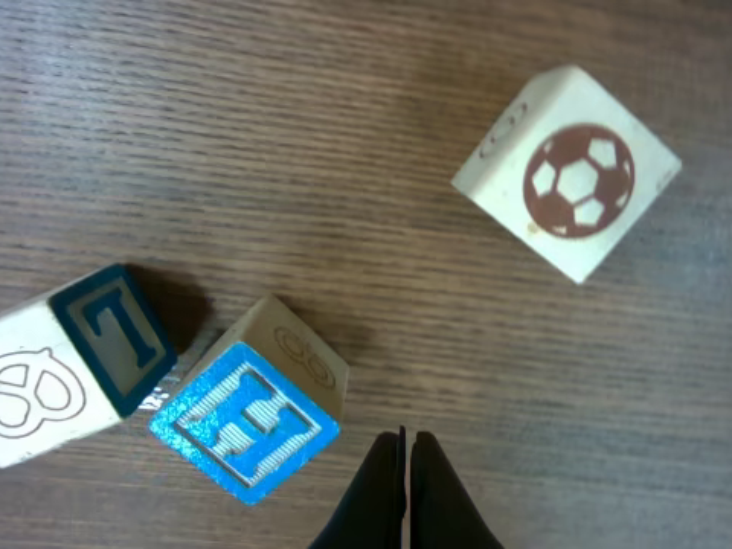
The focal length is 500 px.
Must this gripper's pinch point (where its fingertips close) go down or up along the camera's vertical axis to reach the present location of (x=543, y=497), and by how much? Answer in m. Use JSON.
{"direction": "down", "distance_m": 0.033}

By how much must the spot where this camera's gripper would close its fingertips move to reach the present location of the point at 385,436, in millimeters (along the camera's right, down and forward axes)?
(-4, -6, -7)

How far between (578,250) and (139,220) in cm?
10.2

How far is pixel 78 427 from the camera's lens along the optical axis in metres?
0.107

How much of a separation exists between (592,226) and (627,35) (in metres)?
0.051

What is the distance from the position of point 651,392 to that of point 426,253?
0.077 m

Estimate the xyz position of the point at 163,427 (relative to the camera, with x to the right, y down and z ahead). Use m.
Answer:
(-0.042, 0.032, 0.107)

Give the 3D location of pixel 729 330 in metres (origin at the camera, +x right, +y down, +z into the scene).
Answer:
(0.100, 0.015, 0.128)

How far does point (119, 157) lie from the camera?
0.396 feet

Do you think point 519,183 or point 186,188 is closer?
point 519,183

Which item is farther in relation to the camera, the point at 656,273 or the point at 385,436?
the point at 656,273

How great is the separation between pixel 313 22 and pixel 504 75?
4.5 cm

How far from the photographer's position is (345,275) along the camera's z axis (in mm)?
127

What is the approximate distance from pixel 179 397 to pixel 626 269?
11.1cm

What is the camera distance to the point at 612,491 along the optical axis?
144 mm

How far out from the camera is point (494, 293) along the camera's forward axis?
12.7cm

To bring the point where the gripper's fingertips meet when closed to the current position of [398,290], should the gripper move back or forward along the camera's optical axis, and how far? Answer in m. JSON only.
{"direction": "forward", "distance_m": 0.033}

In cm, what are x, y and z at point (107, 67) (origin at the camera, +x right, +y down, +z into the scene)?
(-5.8, -4.6, 11.5)

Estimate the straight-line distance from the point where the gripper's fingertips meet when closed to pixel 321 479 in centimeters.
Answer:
6.0

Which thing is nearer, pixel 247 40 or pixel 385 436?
pixel 385 436

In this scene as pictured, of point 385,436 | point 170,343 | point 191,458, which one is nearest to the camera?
point 385,436

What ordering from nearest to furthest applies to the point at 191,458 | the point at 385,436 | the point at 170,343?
the point at 385,436 → the point at 191,458 → the point at 170,343

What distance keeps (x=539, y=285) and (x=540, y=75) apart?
0.052 m

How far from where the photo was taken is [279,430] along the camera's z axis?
0.106 metres

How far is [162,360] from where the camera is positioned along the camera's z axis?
0.126m

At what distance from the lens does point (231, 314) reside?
131 millimetres

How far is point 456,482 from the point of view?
70 mm
